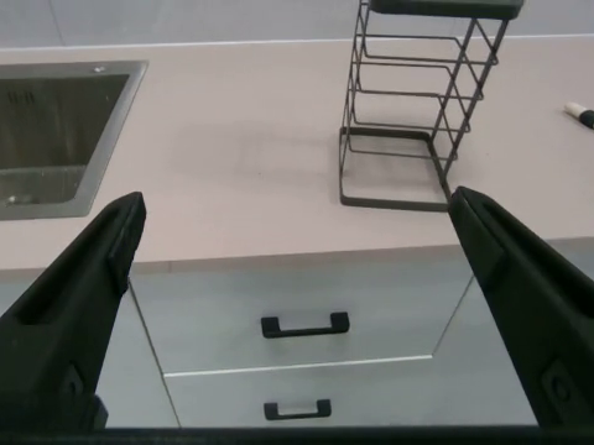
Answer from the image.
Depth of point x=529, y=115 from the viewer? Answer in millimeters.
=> Approximately 600mm.
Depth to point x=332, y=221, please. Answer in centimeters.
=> Approximately 40.2cm.
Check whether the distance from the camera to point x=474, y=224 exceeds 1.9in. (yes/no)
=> Yes.
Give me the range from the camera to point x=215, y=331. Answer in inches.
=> Approximately 17.1in.
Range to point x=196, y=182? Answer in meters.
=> Approximately 0.438m.
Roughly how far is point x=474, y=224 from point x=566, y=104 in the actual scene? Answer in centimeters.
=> Approximately 62.3cm.
